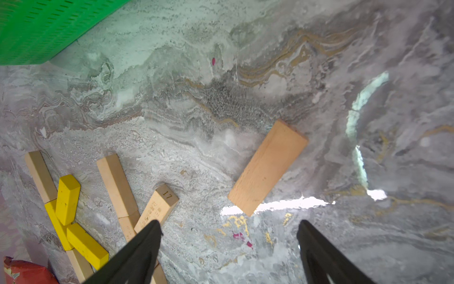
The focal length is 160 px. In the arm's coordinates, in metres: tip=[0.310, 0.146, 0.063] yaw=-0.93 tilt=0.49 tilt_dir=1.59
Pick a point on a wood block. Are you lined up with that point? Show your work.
Wood block: at (267, 170)
Where the gripper would land: (246, 198)
Error right in the image ≈ 0.016 m
Error up in the image ≈ 0.026 m
Image right, in the arm's axes = (cos(yaw), sin(yaw)) = (cos(-0.93), sin(-0.93)) = (0.598, -0.802)
Image up, in the arm's axes = (-sin(yaw), cos(yaw)) = (0.802, 0.598)
Move = error right × image right + error up × image up = 0.016 × (0.598, -0.802) + 0.026 × (0.802, 0.598) = (0.030, 0.003) m
Target = tip + move = (0.310, 0.146) + (0.030, 0.003) = (0.340, 0.149) m
Distance to move = √(0.030² + 0.003²) = 0.030 m
Lined up (within 0.02 m)? 0.030 ≥ 0.02, so no
